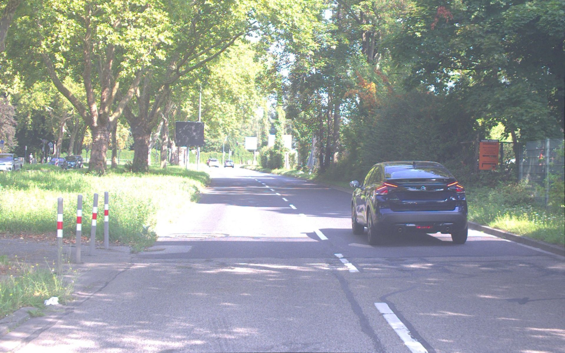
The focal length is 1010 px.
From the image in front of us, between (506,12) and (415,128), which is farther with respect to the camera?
(415,128)

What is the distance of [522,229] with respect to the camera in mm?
19640

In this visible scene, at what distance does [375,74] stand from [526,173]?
19697mm

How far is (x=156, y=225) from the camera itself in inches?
805

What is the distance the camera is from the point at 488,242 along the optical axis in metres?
18.9

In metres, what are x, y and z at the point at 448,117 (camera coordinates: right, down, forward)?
(5.53, -1.80, 33.17)

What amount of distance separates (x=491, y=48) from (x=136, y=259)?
15.3 metres

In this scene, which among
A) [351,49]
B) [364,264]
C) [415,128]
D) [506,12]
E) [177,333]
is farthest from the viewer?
[351,49]

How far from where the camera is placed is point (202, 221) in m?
24.7

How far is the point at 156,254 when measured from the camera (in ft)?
54.5

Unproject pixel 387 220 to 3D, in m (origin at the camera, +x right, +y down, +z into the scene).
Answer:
(1.84, 0.81, 17.39)

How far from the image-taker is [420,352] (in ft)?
26.3

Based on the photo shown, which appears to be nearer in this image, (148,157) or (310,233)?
(310,233)

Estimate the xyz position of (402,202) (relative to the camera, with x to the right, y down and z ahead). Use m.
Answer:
(2.08, 0.50, 17.23)

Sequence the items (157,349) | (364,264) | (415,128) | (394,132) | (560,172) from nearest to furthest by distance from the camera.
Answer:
(157,349), (364,264), (560,172), (415,128), (394,132)

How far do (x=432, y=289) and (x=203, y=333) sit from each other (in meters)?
4.01

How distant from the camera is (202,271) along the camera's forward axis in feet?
44.9

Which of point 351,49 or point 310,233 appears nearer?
point 310,233

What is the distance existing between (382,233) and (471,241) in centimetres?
158

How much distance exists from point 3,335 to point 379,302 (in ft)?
13.3

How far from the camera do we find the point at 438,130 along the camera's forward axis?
3221 cm

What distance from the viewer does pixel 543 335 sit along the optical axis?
8696 millimetres

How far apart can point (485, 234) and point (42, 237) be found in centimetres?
873
